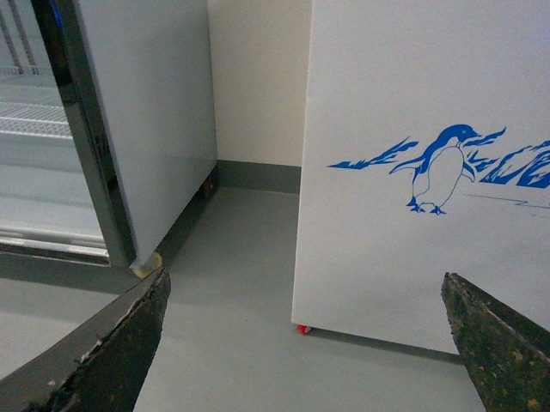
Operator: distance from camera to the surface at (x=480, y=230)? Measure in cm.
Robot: 43.7 cm
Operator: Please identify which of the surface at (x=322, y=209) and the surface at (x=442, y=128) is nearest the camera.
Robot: the surface at (x=442, y=128)
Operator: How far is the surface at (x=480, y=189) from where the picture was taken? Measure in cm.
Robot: 40.5 cm
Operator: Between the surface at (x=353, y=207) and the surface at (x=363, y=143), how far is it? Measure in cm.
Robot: 9.2 cm
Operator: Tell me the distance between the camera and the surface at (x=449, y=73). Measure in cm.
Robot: 34.5 cm
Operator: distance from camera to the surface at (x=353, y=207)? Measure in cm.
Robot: 45.9 cm
